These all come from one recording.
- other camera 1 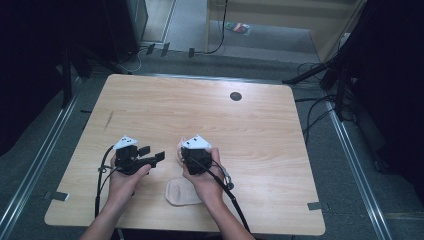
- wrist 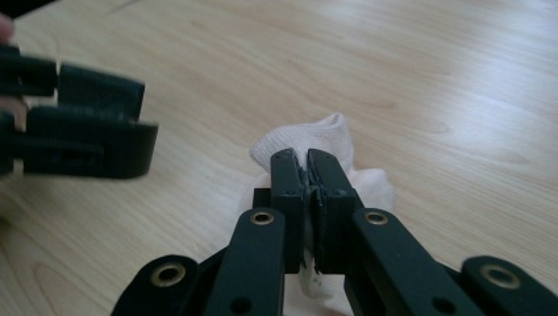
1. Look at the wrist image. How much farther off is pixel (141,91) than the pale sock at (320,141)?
approximately 3.5 centimetres
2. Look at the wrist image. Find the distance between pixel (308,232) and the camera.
approximately 8.7 centimetres
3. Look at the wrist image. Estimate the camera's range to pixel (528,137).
approximately 20.0 centimetres
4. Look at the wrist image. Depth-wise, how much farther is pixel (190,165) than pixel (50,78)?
approximately 5.1 centimetres
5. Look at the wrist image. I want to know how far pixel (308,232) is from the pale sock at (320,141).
approximately 5.1 centimetres
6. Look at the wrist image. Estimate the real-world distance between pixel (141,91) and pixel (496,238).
approximately 21.7 centimetres
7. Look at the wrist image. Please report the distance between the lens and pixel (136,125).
approximately 10.3 centimetres
